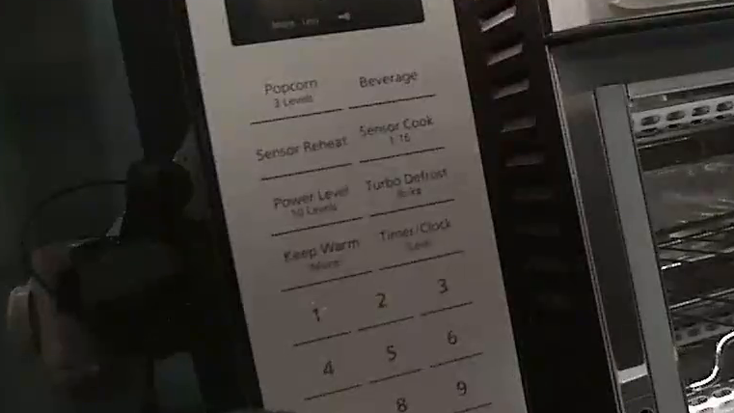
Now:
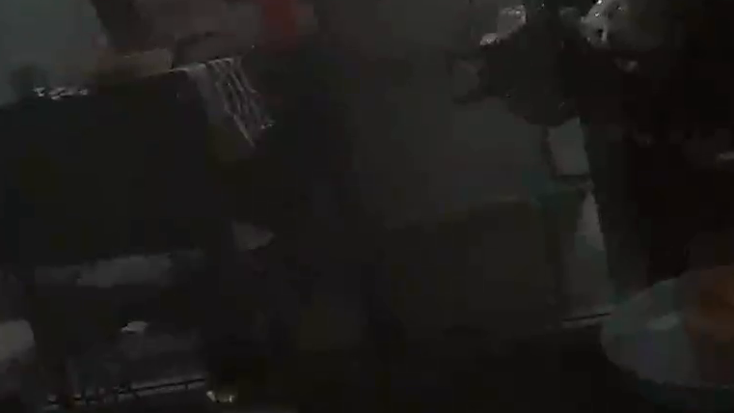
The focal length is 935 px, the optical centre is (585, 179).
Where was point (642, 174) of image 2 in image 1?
out of view
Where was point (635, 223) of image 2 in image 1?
out of view
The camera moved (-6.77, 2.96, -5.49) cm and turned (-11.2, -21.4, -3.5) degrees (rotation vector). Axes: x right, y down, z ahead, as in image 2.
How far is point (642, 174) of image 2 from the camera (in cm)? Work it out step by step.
Match in image 1: out of view, so can't triangulate
Depth ≈ 36.6 cm
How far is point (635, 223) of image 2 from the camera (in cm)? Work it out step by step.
Match in image 1: out of view, so can't triangulate
Depth ≈ 37.0 cm
